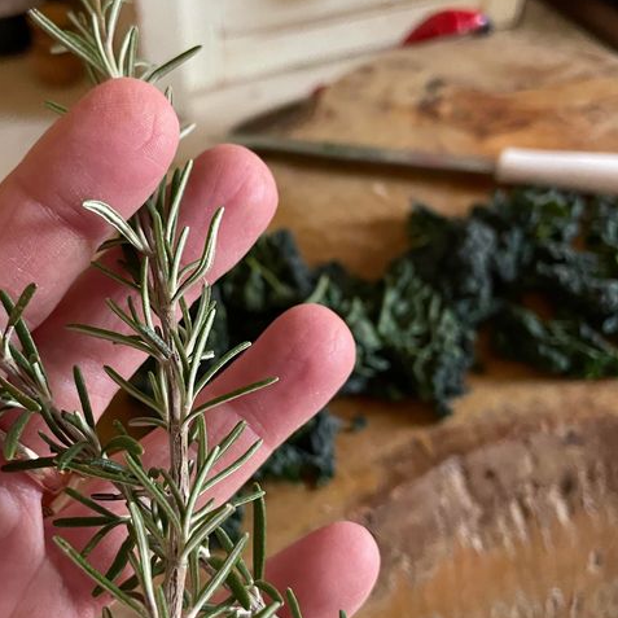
The z-distance from the camera to the red object at pixel 450,25 is 59.2 cm.
